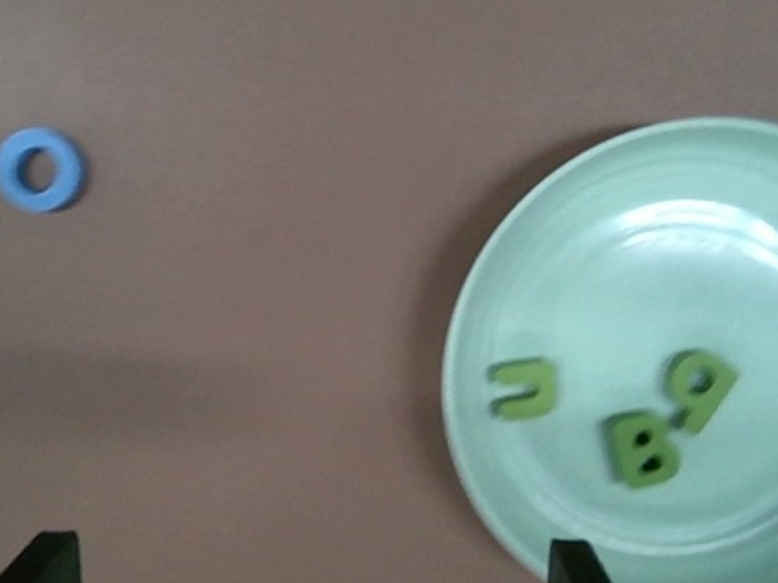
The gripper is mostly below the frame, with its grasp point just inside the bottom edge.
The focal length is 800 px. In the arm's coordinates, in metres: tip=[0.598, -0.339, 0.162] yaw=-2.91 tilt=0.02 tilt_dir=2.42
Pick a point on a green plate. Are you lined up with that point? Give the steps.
Green plate: at (740, 241)
Spot straight below the gripper: (337, 384)
Gap right in the picture: about 0.165 m
Gap up in the picture: about 0.058 m
Picture right, in the arm's axes = (cos(yaw), sin(yaw)) = (cos(-2.91), sin(-2.91)) = (-0.973, -0.230)
Picture up, in the arm's axes = (-sin(yaw), cos(yaw)) = (0.230, -0.973)
Move = gap right * picture right + gap up * picture up = 0.165 * (-0.973, -0.230) + 0.058 * (0.230, -0.973) = (-0.147, -0.094) m
New position = tip + move = (0.598, -0.339) + (-0.147, -0.094) = (0.451, -0.433) m
Distance to move = sqrt((-0.147)^2 + (-0.094)^2) = 0.174 m
Lined up (within 0.02 m)? 0.174 >= 0.02, so no
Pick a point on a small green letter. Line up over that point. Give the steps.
Small green letter: at (530, 374)
Spot straight below the gripper: (337, 384)
Gap right in the picture: about 0.079 m
Gap up in the picture: about 0.006 m
Picture right, in the arm's axes = (cos(yaw), sin(yaw)) = (cos(-2.91), sin(-2.91)) = (-0.973, -0.230)
Picture up, in the arm's axes = (-sin(yaw), cos(yaw)) = (0.230, -0.973)
Move = gap right * picture right + gap up * picture up = 0.079 * (-0.973, -0.230) + 0.006 * (0.230, -0.973) = (-0.075, -0.024) m
New position = tip + move = (0.598, -0.339) + (-0.075, -0.024) = (0.523, -0.363) m
Distance to move = sqrt((-0.075)^2 + (-0.024)^2) = 0.079 m
Lined up already (within 0.02 m)? 0.079 >= 0.02, so no
